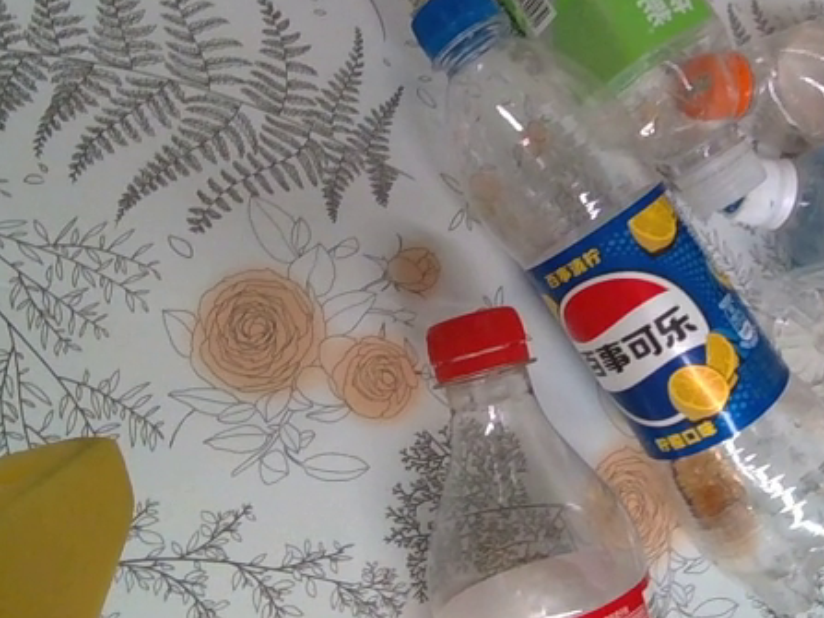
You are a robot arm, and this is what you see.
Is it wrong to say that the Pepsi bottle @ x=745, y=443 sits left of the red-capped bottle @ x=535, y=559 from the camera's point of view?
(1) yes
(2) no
(1)
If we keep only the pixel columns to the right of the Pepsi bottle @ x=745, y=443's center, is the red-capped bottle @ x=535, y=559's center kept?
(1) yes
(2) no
(2)
